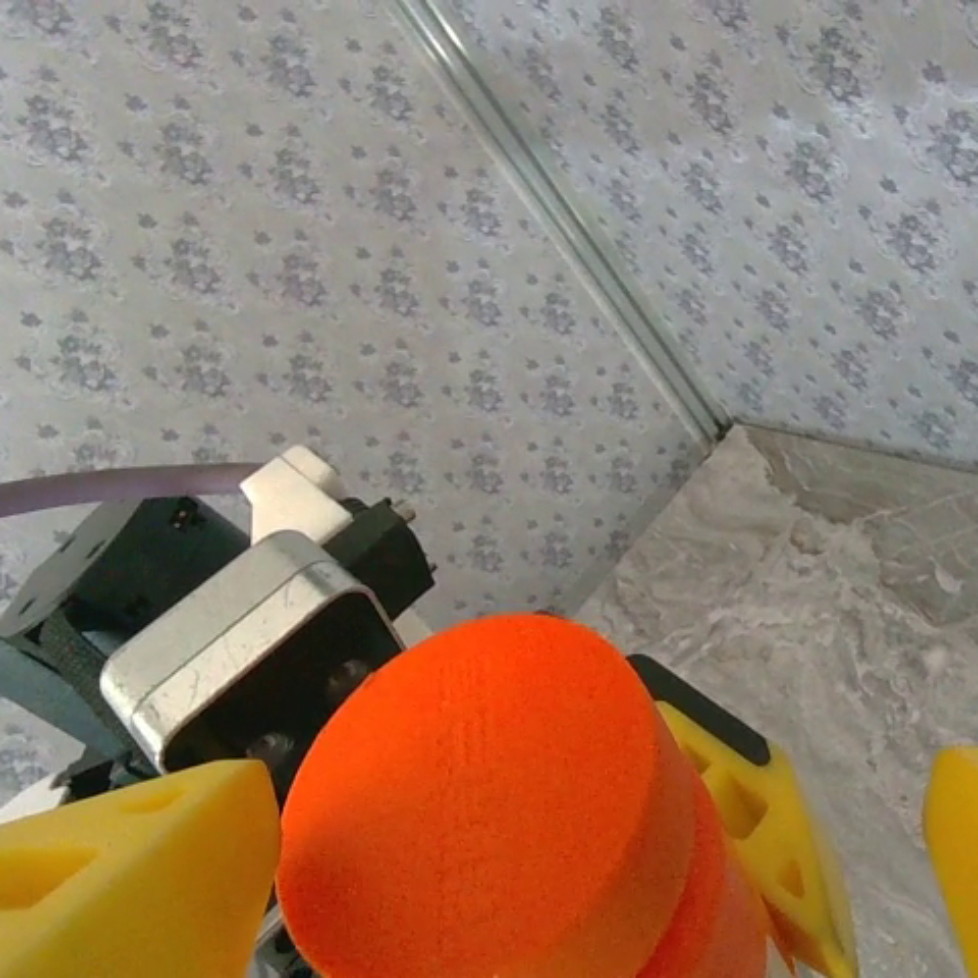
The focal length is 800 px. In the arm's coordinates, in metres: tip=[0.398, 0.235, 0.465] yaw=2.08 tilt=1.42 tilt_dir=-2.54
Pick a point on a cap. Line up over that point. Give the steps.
Cap: pixel (477, 783)
Going straight down, the gripper lands at: (600, 791)
Gap right in the image ≈ -0.009 m
Gap up in the image ≈ 0.000 m
Image right, in the arm's axes = (cos(yaw), sin(yaw)) = (cos(2.08), sin(2.08)) = (-0.487, 0.873)
Image up, in the arm's axes = (-sin(yaw), cos(yaw)) = (-0.873, -0.487)
Move = gap right * image right + gap up * image up = -0.009 * (-0.487, 0.873) + 0.000 * (-0.873, -0.487) = (0.004, -0.008) m
Target = tip + move = (0.398, 0.235) + (0.004, -0.008) = (0.402, 0.227) m
Distance to move = sqrt(0.004^2 + (-0.008)^2) = 0.009 m
Lined up before moving (within 0.02 m)? 0.009 < 0.02, so yes
